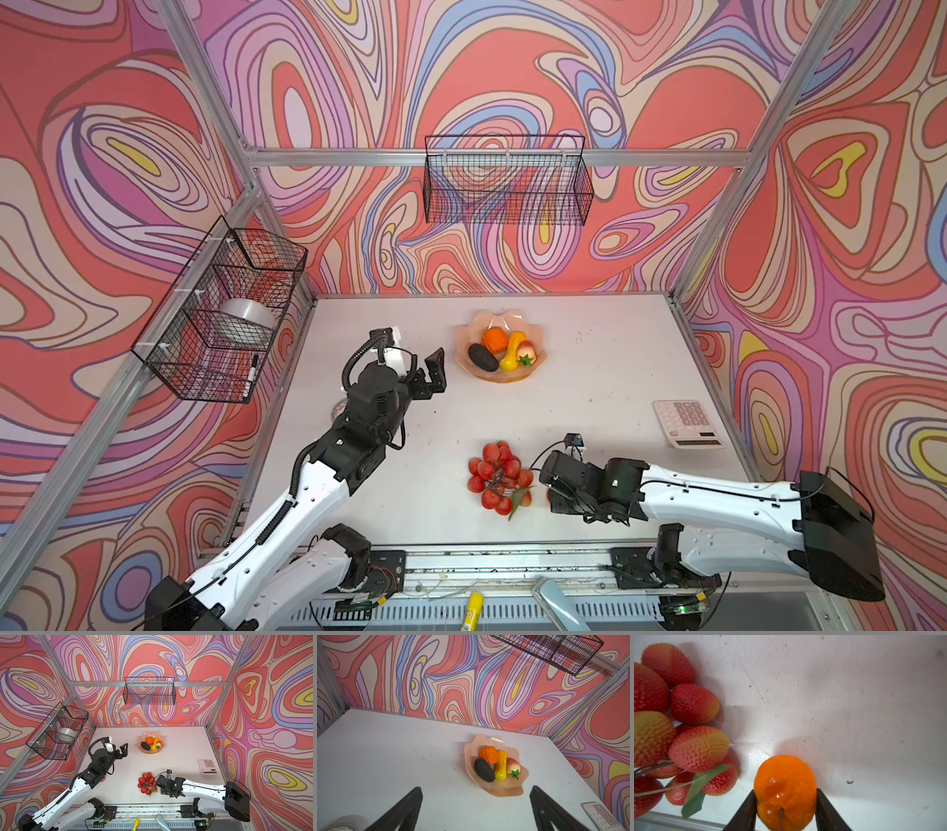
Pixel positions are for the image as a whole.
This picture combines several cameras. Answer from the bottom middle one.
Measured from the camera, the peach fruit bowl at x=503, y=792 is 357 mm away.
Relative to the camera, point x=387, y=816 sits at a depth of 63 mm.
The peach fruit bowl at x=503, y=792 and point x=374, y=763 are 412 mm apart.
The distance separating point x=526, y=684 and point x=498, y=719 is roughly 222 mm.
